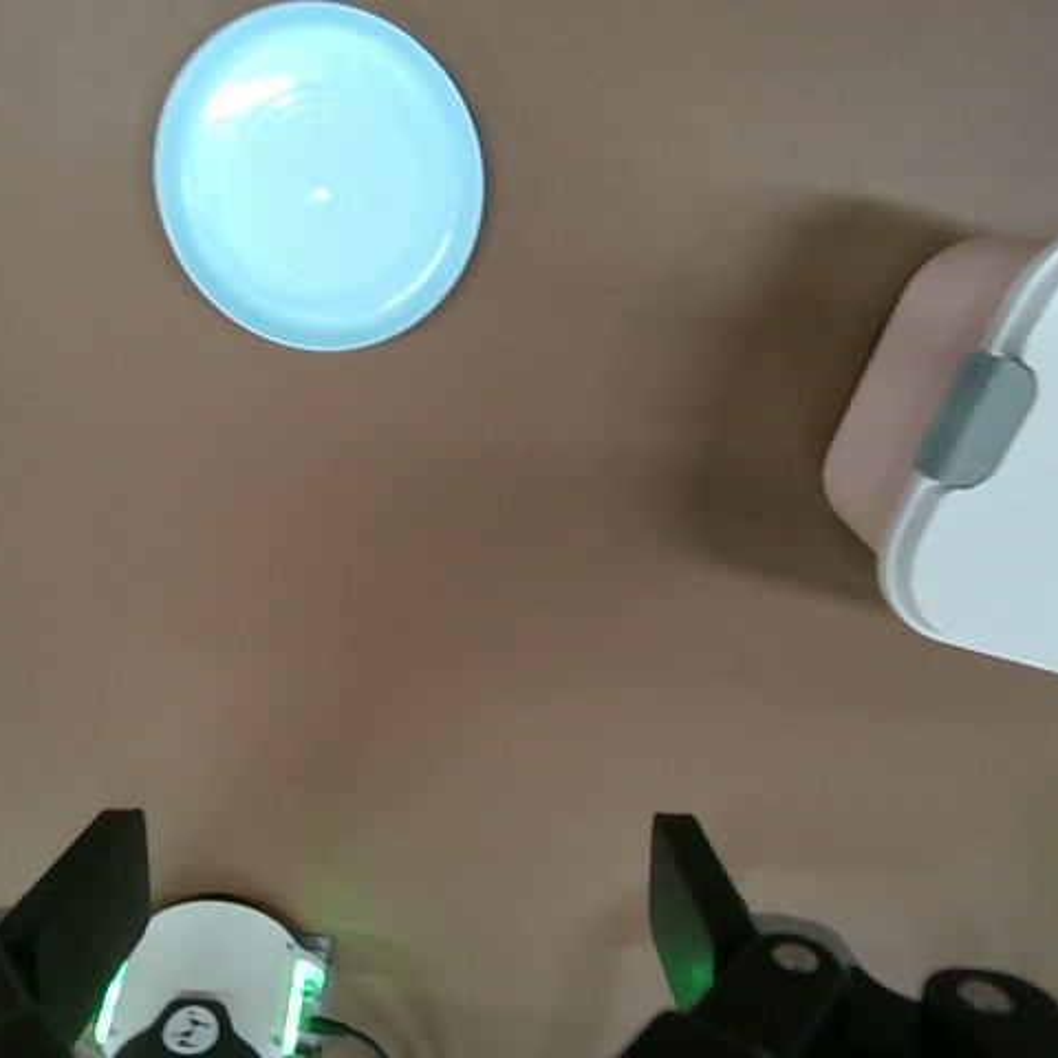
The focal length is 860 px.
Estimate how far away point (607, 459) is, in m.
0.583
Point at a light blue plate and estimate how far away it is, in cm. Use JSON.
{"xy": [320, 166], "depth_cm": 49.4}
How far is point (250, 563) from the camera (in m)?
0.599
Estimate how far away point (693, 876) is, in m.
0.127
